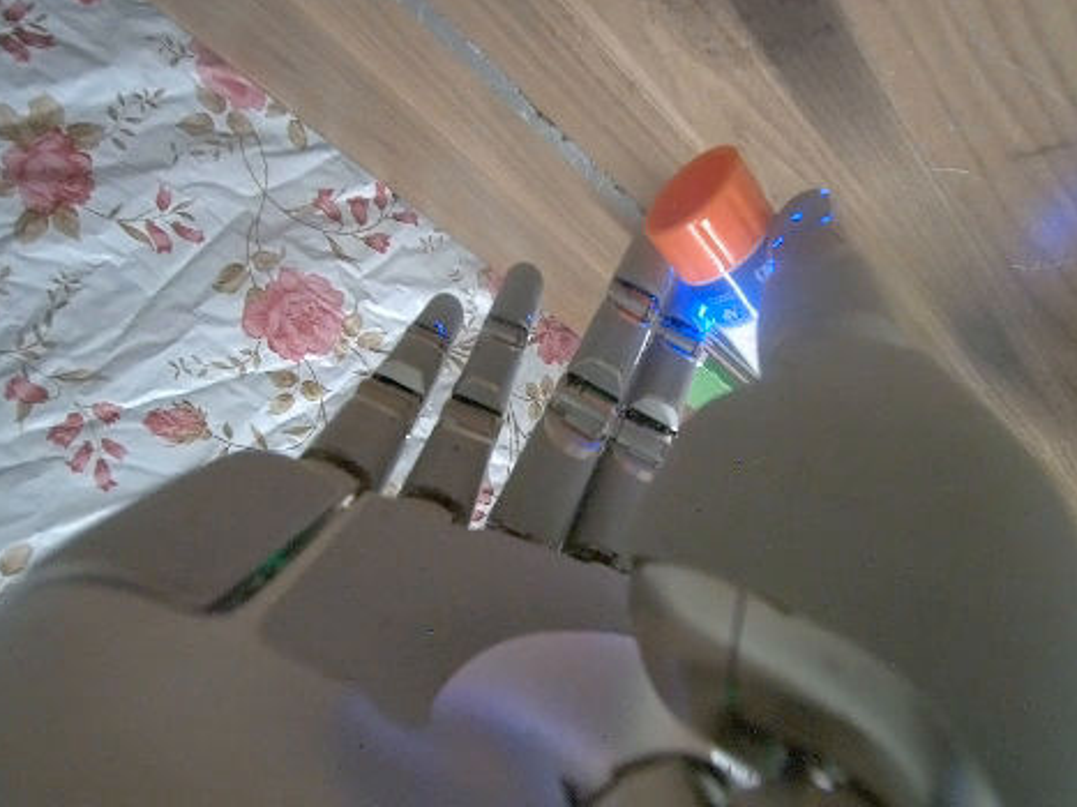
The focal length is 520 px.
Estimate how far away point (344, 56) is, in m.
0.327
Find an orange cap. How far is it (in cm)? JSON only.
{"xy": [711, 215], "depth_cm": 11.4}
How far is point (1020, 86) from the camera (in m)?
0.156
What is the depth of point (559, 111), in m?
0.271
